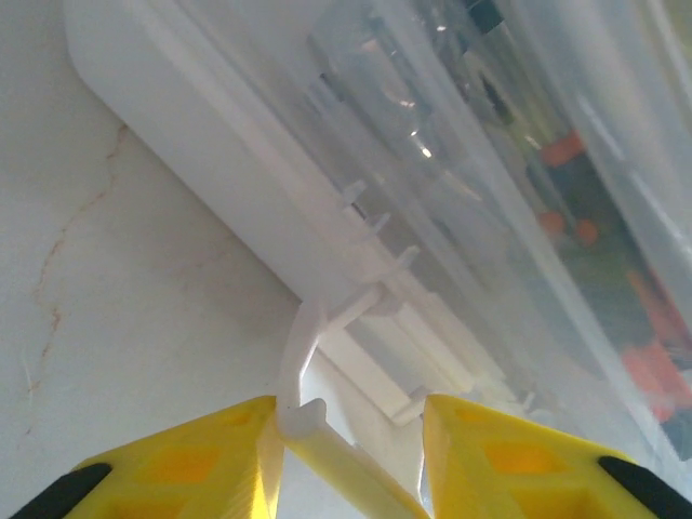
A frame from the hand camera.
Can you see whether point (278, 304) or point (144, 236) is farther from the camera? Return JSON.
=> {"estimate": "point (278, 304)"}
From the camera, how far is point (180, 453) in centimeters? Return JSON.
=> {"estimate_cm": 7.1}
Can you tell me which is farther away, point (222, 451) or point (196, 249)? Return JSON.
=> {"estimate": "point (196, 249)"}
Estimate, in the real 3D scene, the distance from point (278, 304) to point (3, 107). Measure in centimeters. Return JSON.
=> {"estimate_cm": 10.2}
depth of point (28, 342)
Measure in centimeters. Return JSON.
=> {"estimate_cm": 11.8}
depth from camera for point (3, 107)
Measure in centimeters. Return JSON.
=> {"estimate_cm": 12.0}
